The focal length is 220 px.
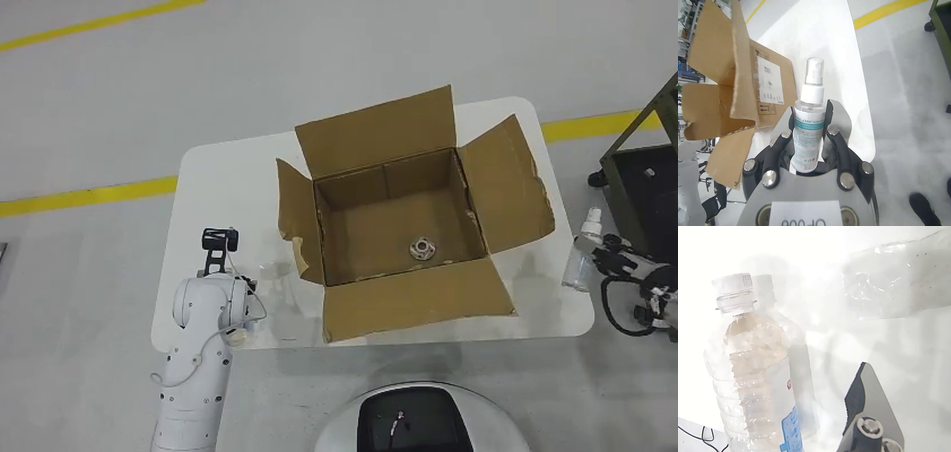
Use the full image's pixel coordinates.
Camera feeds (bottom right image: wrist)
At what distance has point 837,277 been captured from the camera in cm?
24.4

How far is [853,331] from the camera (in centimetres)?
25.5

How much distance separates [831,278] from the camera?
0.799ft

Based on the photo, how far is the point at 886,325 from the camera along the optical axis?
248mm
